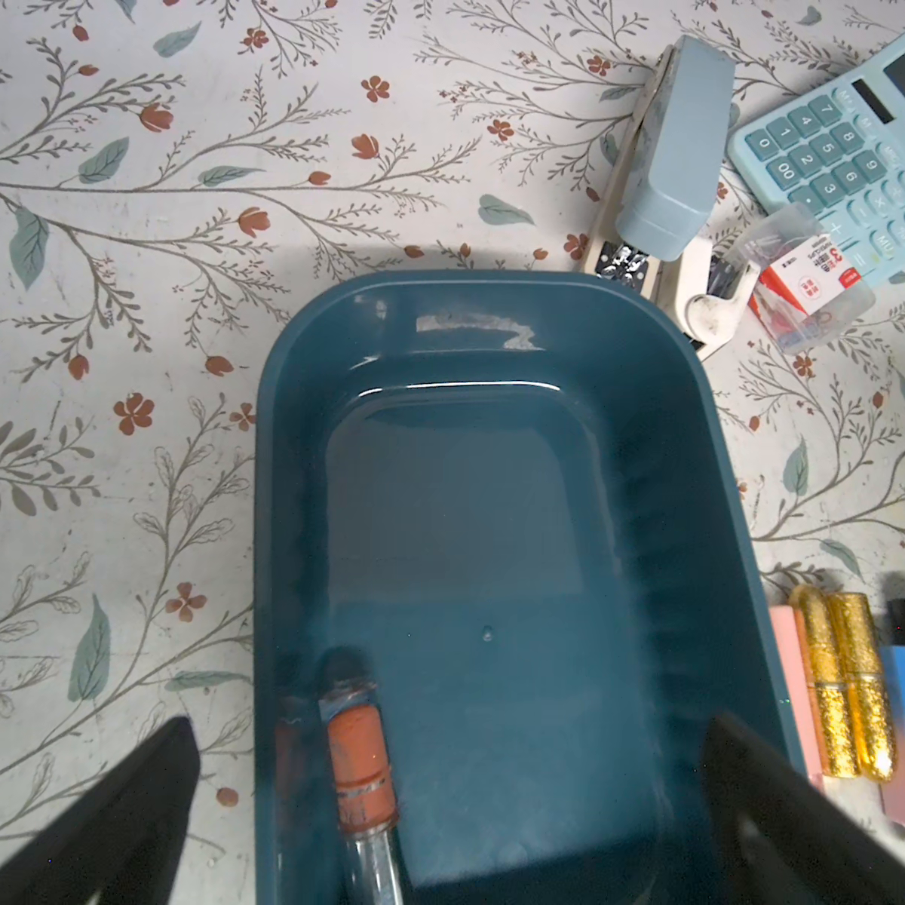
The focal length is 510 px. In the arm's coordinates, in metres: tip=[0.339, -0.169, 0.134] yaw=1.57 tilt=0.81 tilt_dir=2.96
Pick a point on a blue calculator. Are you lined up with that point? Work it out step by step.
Blue calculator: pixel (894, 148)
Spot straight below the gripper: (391, 684)
Offset right in the picture ~ 0.300 m
Offset up in the picture ~ 0.281 m
Picture right, in the arm's axes = (cos(yaw), sin(yaw)) = (cos(1.57), sin(1.57)) = (0.001, 1.000)
Picture up, in the arm's axes = (-sin(yaw), cos(yaw)) = (-1.000, 0.001)
Move = offset right * picture right + offset up * picture up = 0.300 * (0.001, 1.000) + 0.281 * (-1.000, 0.001) = (-0.281, 0.300) m
Goal = tip + move = (0.339, -0.169) + (-0.281, 0.300) = (0.058, 0.131) m
Length of the move = sqrt((-0.281)**2 + 0.300**2) = 0.411 m
Lined up (within 0.02 m)? 0.411 >= 0.02, so no
